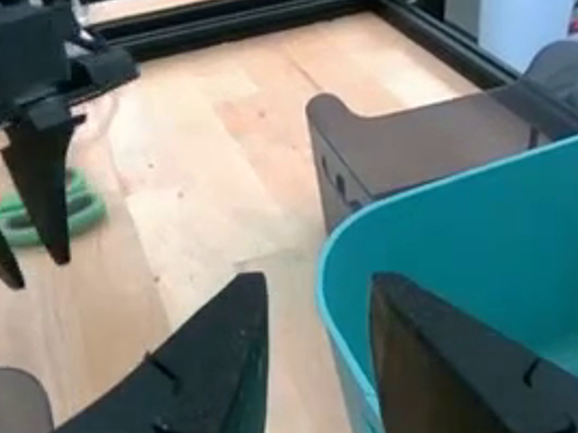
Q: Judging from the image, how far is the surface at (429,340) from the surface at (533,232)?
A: ~0.240 m
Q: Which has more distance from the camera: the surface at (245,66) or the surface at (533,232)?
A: Looks like the surface at (245,66).
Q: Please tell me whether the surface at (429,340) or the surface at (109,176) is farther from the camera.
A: It would be the surface at (109,176).
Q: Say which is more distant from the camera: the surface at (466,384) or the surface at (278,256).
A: The surface at (278,256) is further.
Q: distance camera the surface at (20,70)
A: The camera is 0.301 m from the surface at (20,70).
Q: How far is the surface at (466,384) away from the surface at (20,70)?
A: Straight line: 0.280 m.
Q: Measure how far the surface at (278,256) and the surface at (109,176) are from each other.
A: They're about 0.155 m apart.
